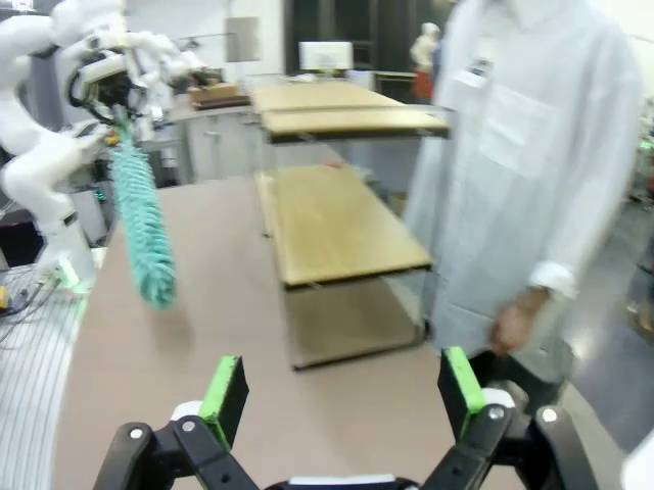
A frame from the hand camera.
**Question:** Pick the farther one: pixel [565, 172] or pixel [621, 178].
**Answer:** Pixel [565, 172].

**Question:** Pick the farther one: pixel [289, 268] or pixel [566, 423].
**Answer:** Pixel [289, 268].

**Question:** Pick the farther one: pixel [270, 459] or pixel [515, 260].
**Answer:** Pixel [515, 260].

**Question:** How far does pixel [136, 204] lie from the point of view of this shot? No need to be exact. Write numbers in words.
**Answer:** Five hundred seven millimetres.

